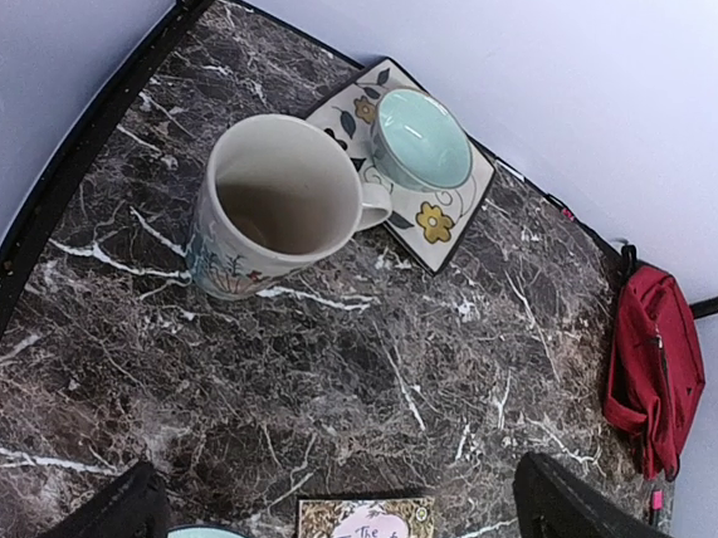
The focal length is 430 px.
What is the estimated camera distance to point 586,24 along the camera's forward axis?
39.7cm

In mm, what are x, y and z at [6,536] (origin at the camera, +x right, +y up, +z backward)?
(-243, -192, -190)

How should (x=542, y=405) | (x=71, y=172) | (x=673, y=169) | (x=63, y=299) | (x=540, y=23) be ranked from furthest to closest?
(x=673, y=169), (x=542, y=405), (x=540, y=23), (x=71, y=172), (x=63, y=299)

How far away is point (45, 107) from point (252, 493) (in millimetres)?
349

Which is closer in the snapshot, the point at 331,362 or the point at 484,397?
the point at 331,362

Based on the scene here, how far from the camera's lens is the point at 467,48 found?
0.473 metres

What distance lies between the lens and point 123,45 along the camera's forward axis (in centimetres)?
36.0

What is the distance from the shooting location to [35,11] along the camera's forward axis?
18.3 centimetres

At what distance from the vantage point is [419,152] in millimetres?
442

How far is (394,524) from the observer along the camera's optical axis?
1.095ft

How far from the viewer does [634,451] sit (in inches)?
23.08

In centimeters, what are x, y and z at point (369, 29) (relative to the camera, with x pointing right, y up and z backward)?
(1.6, 29.6, -47.8)

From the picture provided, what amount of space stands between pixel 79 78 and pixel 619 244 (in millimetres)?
869

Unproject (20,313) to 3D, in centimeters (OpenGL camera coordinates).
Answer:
(-24.4, -3.4, -24.5)

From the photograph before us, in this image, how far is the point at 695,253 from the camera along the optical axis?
685 mm

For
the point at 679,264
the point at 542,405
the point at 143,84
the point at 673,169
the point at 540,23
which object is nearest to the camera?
the point at 143,84

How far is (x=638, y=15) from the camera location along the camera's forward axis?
0.362m

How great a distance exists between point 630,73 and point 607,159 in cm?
15.8

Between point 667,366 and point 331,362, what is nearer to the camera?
point 331,362

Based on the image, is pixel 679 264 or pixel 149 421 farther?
pixel 679 264

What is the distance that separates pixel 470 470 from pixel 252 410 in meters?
0.242

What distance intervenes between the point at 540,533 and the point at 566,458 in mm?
510

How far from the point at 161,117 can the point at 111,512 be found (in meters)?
0.361
